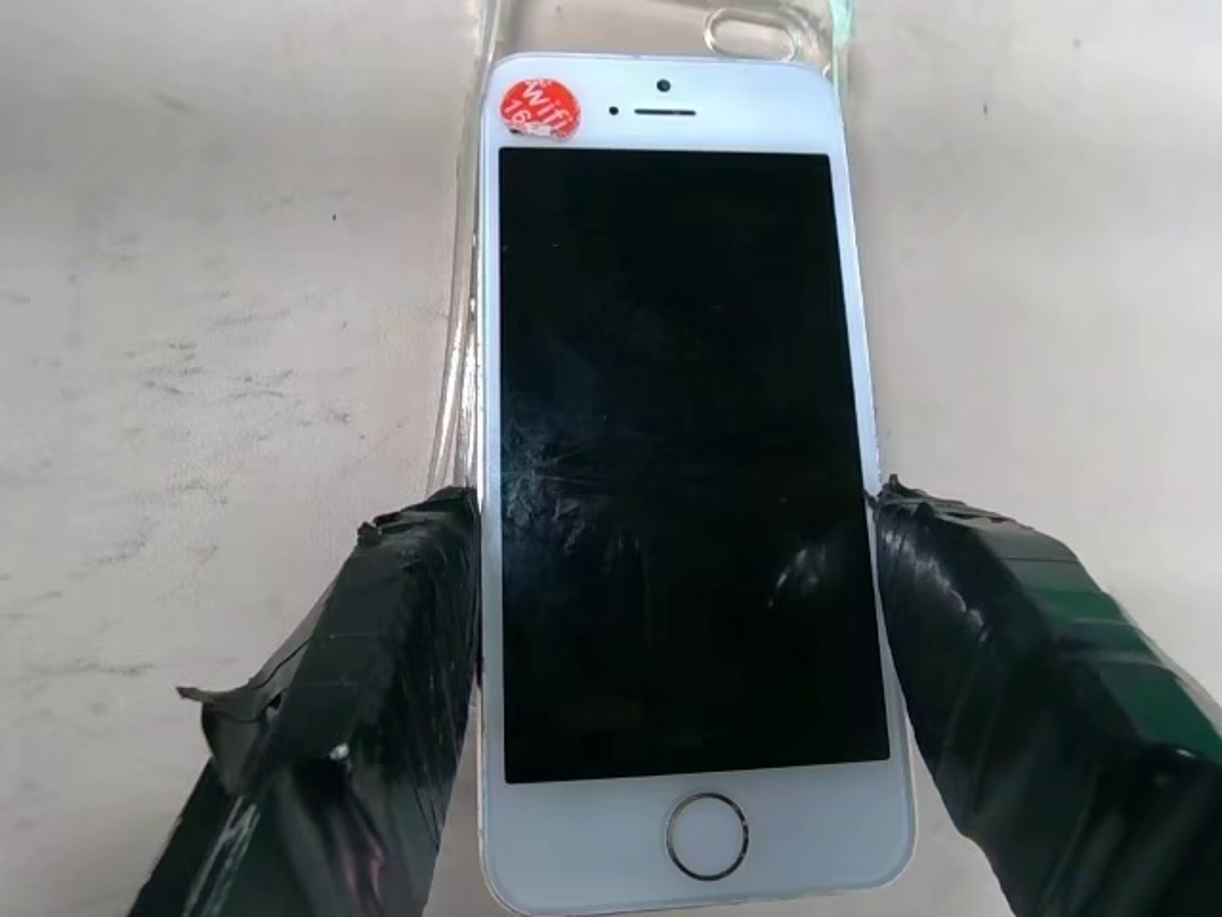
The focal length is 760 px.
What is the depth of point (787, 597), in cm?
9.5
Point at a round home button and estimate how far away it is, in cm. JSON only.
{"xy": [707, 826], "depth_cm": 8.8}
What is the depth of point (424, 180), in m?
0.118
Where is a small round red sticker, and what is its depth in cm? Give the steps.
Location: (537, 106)
Opposite edges: (503, 102), (579, 112)
Size in pixels = √((579 - 503)² + (112 - 102)²) = 77 px
Physical size ≈ 1.1 cm
Distance = focal length · physical size / size in pixels = 760 · 1.1 / 77 = 10.9 cm
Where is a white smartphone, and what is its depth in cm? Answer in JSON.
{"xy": [694, 736], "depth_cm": 9.0}
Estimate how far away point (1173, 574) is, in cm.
12.0
